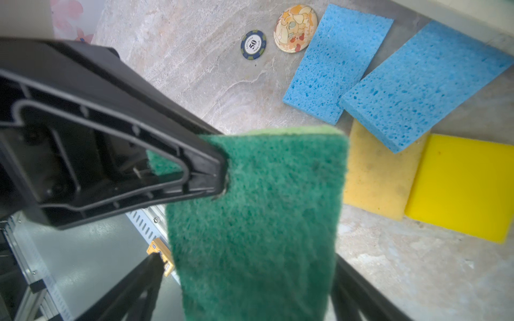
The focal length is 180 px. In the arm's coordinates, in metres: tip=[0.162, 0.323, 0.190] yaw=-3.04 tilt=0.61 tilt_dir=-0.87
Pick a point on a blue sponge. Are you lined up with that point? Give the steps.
Blue sponge: at (443, 65)
Going straight down, the gripper lands at: (287, 201)
Gap right in the picture: about 0.156 m
Gap up in the picture: about 0.138 m
Picture right, in the arm's axes = (cos(yaw), sin(yaw)) = (cos(-3.04), sin(-3.04)) = (-0.995, -0.101)
Picture up, in the arm's axes = (-sin(yaw), cos(yaw)) = (0.101, -0.995)
Move = gap right * picture right + gap up * picture up = 0.156 * (-0.995, -0.101) + 0.138 * (0.101, -0.995) = (-0.141, -0.153) m
New position = tip + move = (0.162, 0.323) + (-0.141, -0.153) = (0.021, 0.170) m
Length of the move = sqrt((-0.141)^2 + (-0.153)^2) = 0.208 m
Lined up (within 0.02 m)? 0.208 >= 0.02, so no
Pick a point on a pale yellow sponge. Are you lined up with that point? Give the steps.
Pale yellow sponge: at (381, 174)
Going straight down, the gripper lands at: (287, 201)
Gap right in the picture: about 0.106 m
Gap up in the picture: about 0.038 m
Picture right, in the arm's axes = (cos(yaw), sin(yaw)) = (cos(-3.04), sin(-3.04)) = (-0.995, -0.101)
Picture up, in the arm's axes = (-sin(yaw), cos(yaw)) = (0.101, -0.995)
Move = gap right * picture right + gap up * picture up = 0.106 * (-0.995, -0.101) + 0.038 * (0.101, -0.995) = (-0.102, -0.049) m
New position = tip + move = (0.162, 0.323) + (-0.102, -0.049) = (0.060, 0.274) m
Length of the move = sqrt((-0.102)^2 + (-0.049)^2) = 0.113 m
Lined up (within 0.02 m)? 0.113 >= 0.02, so no
